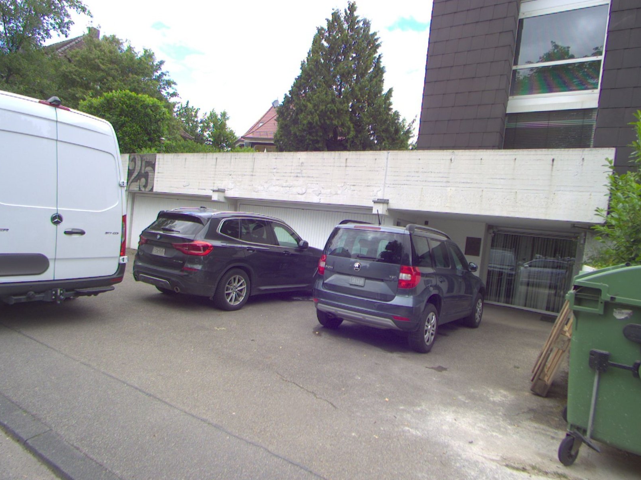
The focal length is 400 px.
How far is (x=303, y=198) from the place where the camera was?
34.8ft

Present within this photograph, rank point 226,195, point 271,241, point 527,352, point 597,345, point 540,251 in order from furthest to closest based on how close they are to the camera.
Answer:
1. point 226,195
2. point 540,251
3. point 271,241
4. point 527,352
5. point 597,345

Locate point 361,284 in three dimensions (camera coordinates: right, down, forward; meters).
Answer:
(0.57, 0.58, 5.40)

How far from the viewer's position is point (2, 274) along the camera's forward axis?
4.36 metres

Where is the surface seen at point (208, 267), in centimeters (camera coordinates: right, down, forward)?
(-175, 42, 621)

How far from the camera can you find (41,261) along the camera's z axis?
4697 millimetres

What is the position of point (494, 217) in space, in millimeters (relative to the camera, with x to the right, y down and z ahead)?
(3679, -448, 8309)

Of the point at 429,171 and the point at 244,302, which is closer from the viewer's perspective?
the point at 244,302

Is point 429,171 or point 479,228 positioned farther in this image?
point 479,228

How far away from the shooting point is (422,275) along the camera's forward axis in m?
4.97

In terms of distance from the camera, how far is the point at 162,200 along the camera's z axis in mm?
14712

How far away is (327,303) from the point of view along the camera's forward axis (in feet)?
18.5

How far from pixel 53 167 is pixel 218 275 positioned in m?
2.60

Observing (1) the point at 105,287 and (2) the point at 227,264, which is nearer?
(1) the point at 105,287

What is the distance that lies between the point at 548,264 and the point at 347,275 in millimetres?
7139

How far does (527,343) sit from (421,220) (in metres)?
5.22

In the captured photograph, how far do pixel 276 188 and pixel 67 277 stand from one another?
6.73m

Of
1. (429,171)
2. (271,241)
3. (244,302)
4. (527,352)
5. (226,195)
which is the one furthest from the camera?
(226,195)

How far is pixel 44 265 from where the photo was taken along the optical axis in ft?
15.5

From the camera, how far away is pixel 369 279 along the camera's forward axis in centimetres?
524

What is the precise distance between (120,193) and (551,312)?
9947 mm

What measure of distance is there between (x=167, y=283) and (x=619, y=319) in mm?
5710

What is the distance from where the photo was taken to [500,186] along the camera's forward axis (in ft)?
26.4
